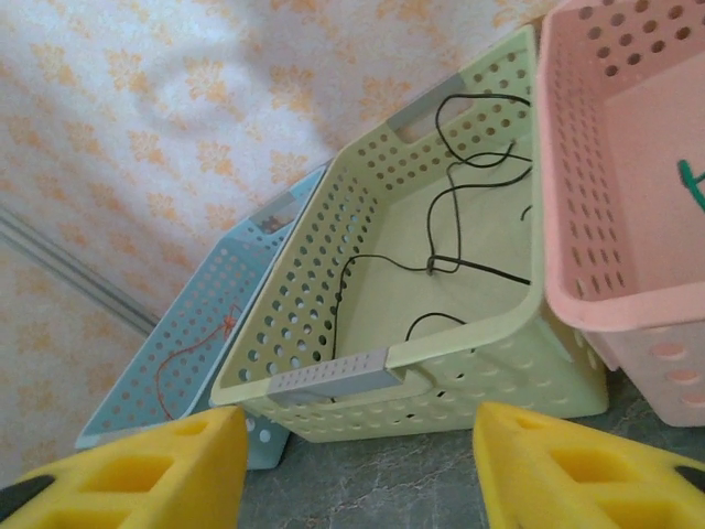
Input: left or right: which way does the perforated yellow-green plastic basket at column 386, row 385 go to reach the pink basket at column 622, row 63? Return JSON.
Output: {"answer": "right"}
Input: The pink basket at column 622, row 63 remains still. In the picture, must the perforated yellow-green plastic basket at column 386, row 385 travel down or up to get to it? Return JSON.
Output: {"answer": "up"}
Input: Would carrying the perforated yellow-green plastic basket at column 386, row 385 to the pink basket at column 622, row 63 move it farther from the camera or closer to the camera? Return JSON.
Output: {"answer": "farther"}
